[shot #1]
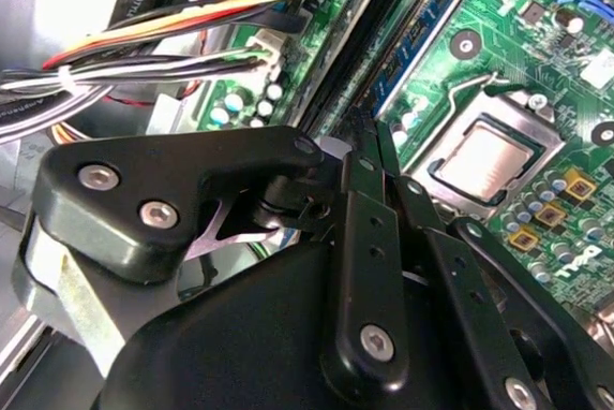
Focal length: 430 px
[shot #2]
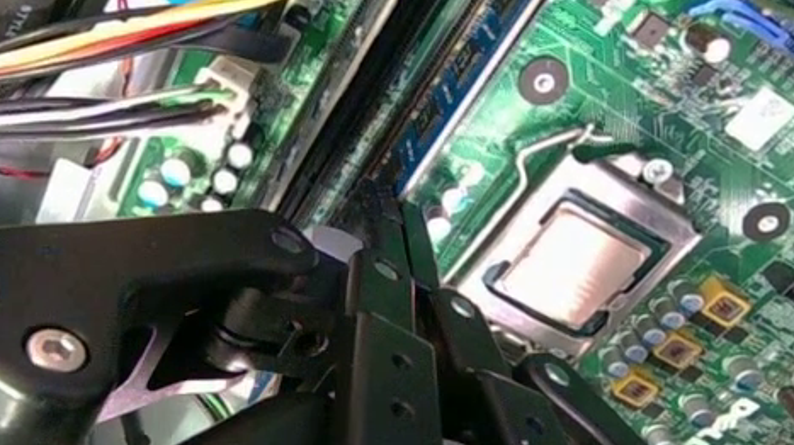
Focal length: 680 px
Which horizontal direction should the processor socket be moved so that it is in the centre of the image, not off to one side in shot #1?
left

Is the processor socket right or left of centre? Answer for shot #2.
right

